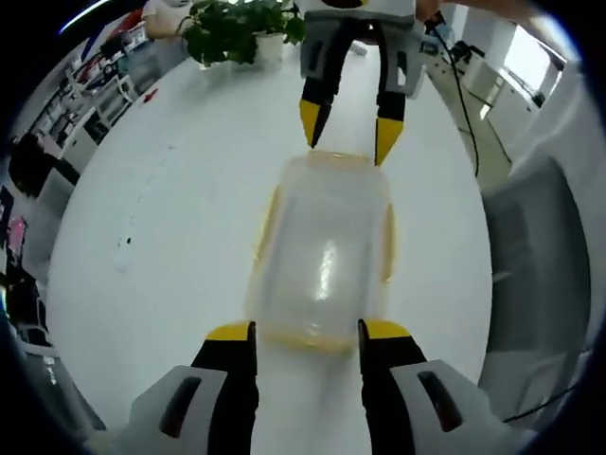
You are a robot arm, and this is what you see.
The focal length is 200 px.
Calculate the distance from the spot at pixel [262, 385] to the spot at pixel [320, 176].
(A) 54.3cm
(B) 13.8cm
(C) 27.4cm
(C)

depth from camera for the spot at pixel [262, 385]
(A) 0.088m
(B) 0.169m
(B)

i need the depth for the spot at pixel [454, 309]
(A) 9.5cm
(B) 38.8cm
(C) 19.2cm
(C)

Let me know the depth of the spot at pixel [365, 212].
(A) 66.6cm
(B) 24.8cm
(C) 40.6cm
(B)

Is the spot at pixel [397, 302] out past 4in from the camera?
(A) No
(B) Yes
(B)

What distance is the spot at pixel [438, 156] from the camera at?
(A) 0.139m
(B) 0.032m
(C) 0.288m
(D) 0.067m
(C)

